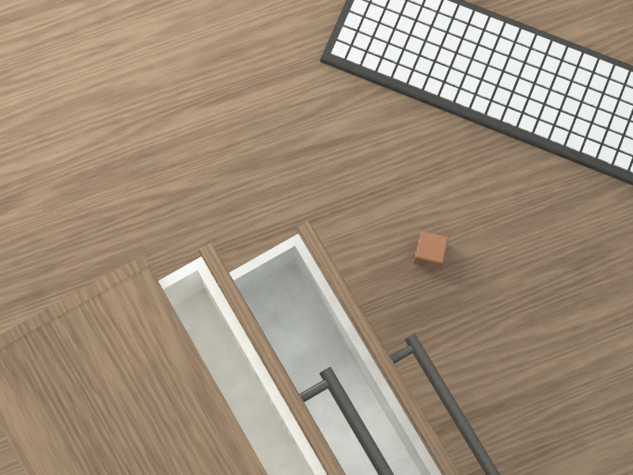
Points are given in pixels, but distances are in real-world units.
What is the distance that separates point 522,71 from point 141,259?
0.640 meters

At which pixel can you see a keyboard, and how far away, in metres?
(494,75), 1.540 metres

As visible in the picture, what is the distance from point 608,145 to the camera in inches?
59.89

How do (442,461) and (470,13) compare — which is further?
(470,13)

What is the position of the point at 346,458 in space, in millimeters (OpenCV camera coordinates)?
(27, 201, 1234)

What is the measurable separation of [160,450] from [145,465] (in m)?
0.015

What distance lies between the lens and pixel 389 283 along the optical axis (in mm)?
1501

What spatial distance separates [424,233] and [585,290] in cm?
19.1

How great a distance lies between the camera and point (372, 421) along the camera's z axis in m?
1.242

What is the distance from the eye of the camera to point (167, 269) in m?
1.505

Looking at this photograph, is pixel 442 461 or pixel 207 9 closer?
pixel 442 461

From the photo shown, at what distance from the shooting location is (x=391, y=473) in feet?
3.537

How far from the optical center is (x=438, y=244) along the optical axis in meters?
1.480

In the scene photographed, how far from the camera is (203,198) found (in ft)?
4.999

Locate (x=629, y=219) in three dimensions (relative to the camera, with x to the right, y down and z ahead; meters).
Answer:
(0.350, -0.020, 1.519)

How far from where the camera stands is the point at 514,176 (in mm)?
1530

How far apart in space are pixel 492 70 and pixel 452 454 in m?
0.433

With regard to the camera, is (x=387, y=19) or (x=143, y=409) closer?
(x=143, y=409)
